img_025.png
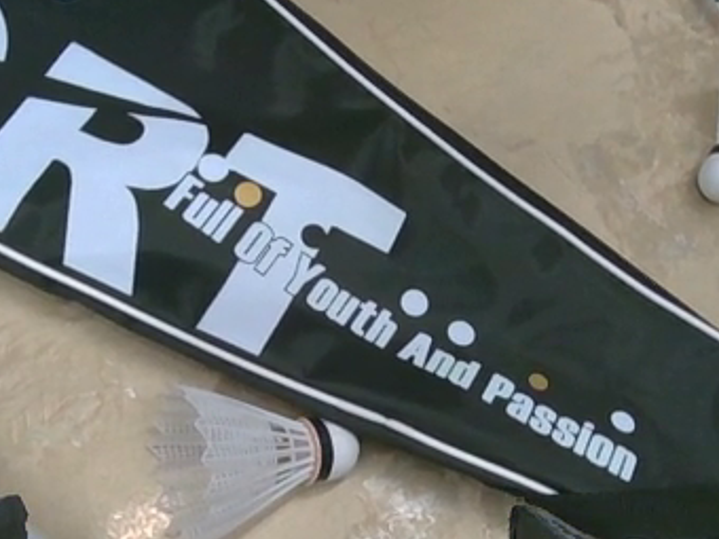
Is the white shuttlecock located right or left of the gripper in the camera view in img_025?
left
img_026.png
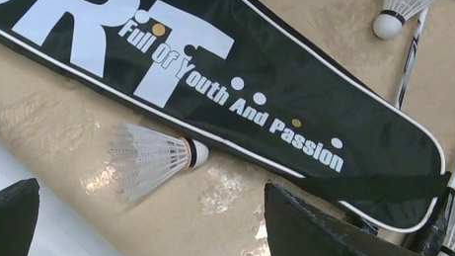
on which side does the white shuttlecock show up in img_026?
left
